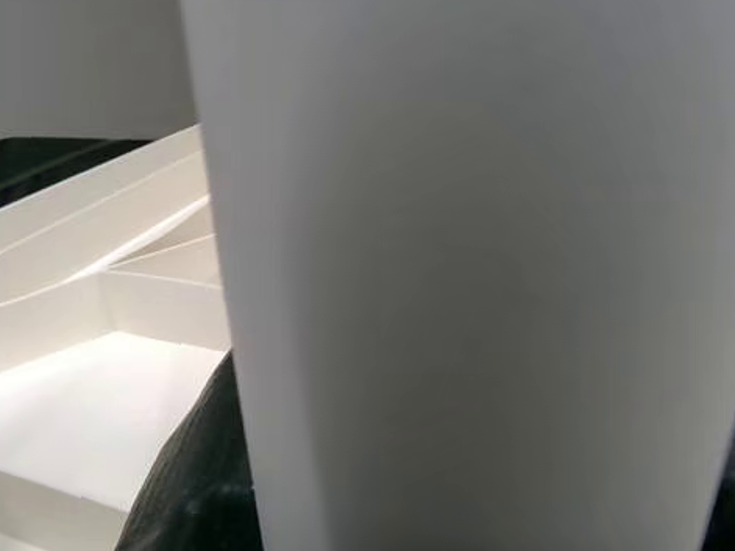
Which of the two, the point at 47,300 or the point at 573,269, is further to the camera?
the point at 47,300

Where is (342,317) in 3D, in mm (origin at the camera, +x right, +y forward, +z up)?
(-2, 56, -4)

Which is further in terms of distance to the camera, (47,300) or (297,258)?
(47,300)

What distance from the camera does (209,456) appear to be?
6.3cm

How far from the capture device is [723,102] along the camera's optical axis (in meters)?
0.047

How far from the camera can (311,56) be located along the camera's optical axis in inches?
1.85

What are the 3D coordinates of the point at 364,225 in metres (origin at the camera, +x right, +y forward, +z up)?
(0.000, 0.052, 0.004)

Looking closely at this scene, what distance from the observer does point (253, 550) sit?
0.063 meters

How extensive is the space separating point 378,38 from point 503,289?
2.2cm

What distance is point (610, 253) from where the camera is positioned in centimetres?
5.1

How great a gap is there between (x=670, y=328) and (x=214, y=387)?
4.7 cm

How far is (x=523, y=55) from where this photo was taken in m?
0.045

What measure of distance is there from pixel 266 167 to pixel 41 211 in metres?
0.350

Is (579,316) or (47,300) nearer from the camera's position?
(579,316)

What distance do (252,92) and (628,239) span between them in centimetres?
3.2

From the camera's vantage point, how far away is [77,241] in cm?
34.7

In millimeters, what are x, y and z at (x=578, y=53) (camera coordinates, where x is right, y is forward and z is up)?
(15, 45, 16)

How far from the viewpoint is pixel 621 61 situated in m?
0.045

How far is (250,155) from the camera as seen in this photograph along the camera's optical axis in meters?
0.051
